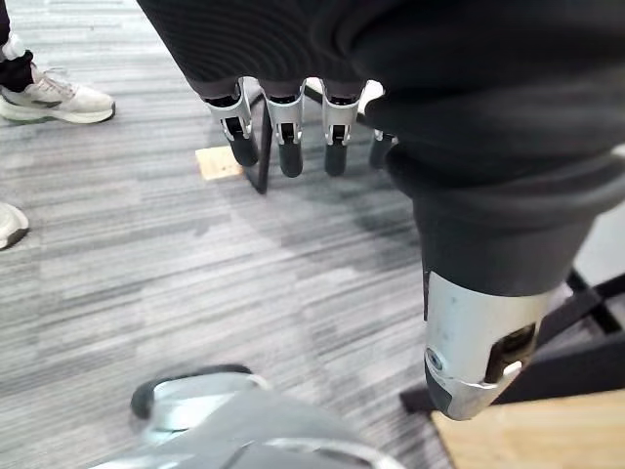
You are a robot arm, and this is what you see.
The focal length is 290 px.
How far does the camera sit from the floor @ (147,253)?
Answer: 62.8 cm, roughly.
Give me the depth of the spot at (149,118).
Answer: The spot at (149,118) sits about 82.3 cm away.
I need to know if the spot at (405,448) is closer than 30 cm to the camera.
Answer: No
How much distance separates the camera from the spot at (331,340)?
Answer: It's roughly 62.4 cm from the lens.
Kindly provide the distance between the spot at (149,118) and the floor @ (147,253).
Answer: My estimate is 43.2 cm.
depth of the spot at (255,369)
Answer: I'd estimate 56.1 cm.
